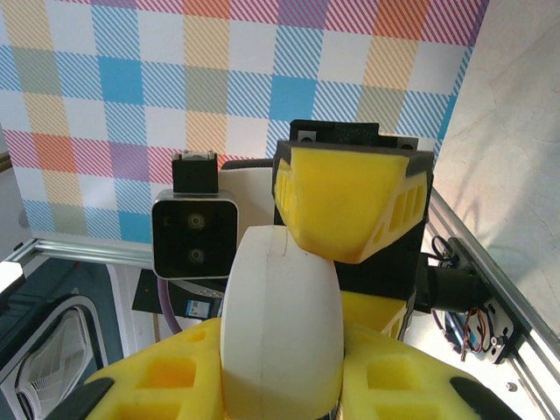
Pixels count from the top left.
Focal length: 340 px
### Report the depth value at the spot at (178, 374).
64mm

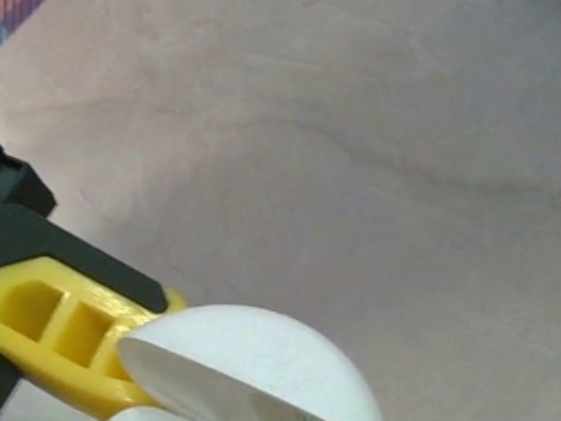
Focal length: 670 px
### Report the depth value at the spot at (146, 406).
113mm

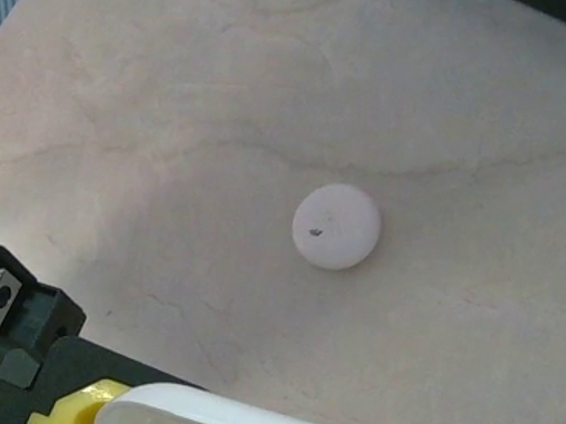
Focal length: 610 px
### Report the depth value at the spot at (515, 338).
305mm

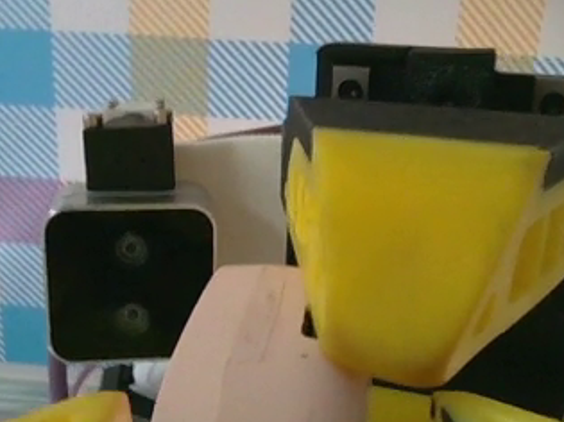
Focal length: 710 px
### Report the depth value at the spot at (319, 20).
734mm

